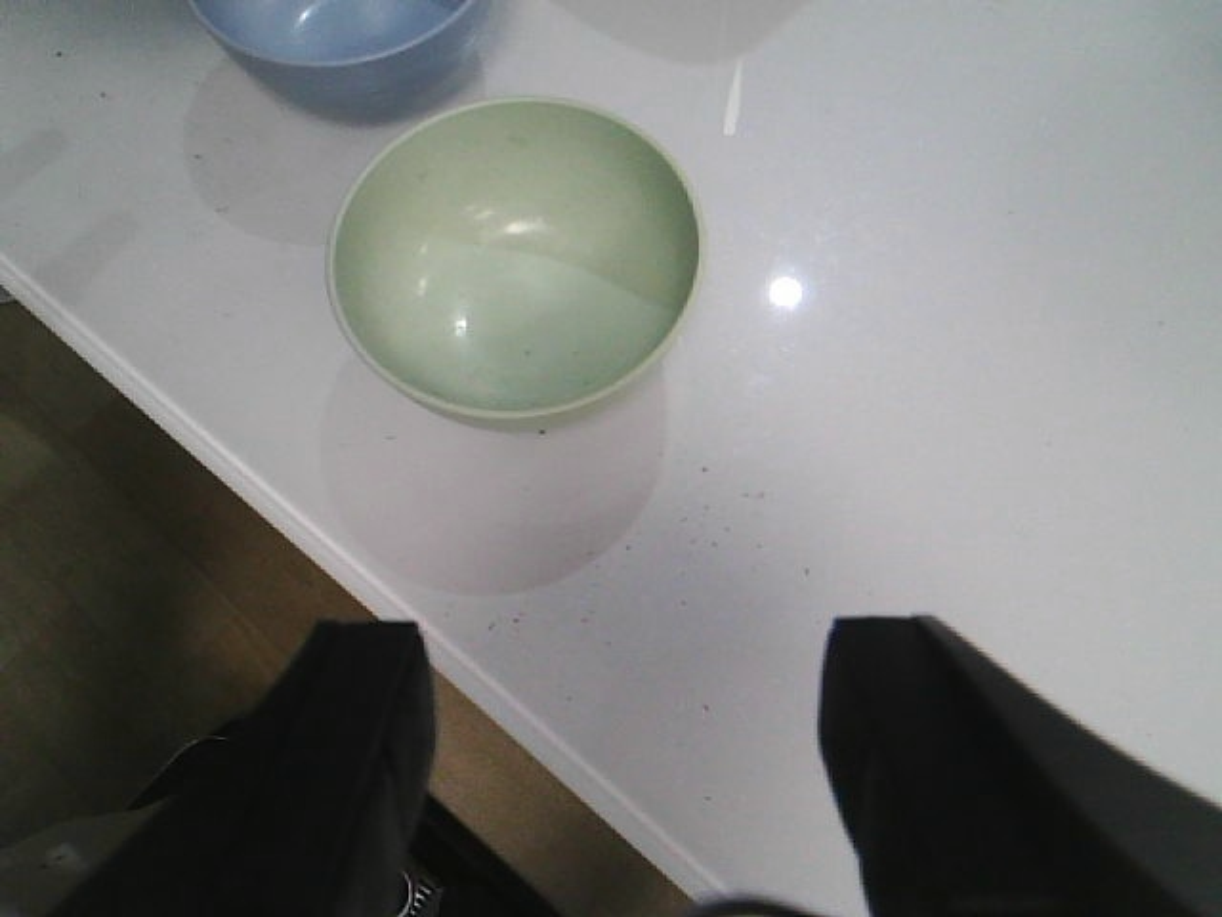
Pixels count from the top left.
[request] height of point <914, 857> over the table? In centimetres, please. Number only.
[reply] 24.7
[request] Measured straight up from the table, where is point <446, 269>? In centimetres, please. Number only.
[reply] 2.0
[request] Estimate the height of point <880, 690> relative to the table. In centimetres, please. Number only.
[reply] 23.9
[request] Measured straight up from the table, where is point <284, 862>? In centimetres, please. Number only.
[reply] 26.0
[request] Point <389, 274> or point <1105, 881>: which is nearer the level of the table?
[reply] point <389, 274>
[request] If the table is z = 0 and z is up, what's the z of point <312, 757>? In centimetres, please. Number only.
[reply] 25.1
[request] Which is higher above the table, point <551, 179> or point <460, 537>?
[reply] point <551, 179>
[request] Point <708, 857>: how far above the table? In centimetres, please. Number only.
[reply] 0.0
